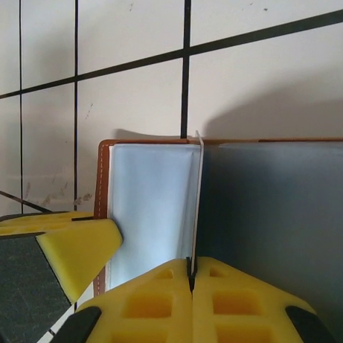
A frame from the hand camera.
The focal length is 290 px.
Judging by eye, the thin pale sheet at [198, 202] is 12 cm from the camera.
